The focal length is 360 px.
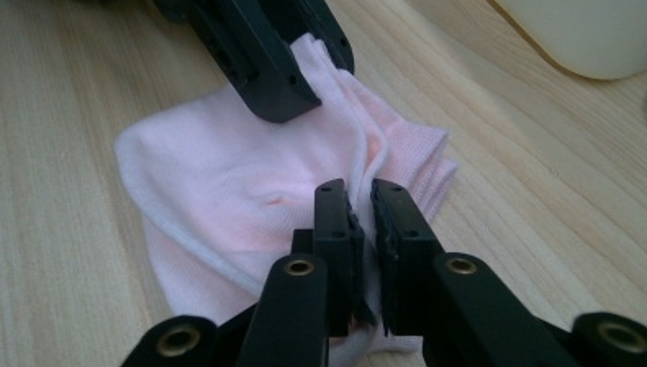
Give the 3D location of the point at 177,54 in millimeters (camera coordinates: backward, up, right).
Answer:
(-153, 55, -63)

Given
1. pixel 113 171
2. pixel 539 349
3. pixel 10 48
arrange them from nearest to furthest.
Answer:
pixel 539 349, pixel 113 171, pixel 10 48

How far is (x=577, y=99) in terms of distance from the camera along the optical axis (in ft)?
0.509

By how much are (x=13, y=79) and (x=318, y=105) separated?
129 millimetres

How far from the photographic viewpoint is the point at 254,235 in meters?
0.099

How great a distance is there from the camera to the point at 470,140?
0.464 ft

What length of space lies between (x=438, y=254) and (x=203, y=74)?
0.409 feet

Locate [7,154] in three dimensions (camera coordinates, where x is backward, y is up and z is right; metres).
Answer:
(-0.126, 0.010, -0.112)

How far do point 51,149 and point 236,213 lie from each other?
81mm

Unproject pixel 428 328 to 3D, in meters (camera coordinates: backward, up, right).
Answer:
(-0.067, -0.028, 0.020)

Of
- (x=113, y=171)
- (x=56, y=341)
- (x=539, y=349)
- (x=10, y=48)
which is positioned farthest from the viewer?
(x=10, y=48)

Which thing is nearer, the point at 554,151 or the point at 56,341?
the point at 56,341

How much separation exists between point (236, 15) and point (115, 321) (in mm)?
94

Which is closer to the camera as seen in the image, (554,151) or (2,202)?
(2,202)

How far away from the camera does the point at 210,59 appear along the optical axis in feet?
0.501

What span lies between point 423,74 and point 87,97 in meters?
0.138

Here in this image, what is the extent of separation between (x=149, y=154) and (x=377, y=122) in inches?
2.81

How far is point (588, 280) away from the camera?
11.6cm

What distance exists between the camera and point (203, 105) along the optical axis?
0.122 meters

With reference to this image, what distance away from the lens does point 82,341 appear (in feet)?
0.327

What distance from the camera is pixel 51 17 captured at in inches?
6.30

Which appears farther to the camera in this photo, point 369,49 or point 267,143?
point 369,49

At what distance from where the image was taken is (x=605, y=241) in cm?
12.4
